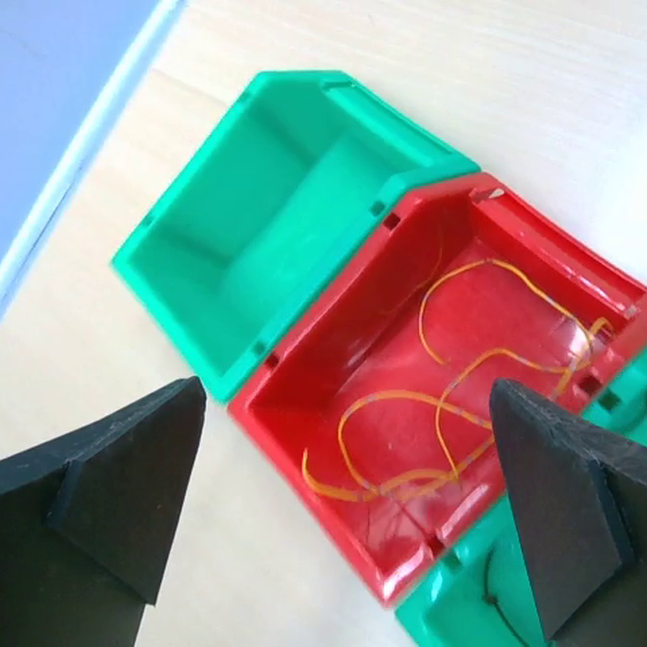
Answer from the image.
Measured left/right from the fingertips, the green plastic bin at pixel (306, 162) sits 1.3 in to the left.
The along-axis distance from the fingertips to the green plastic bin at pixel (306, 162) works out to 8.7 in.
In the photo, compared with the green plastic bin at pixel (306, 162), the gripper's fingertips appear lower.
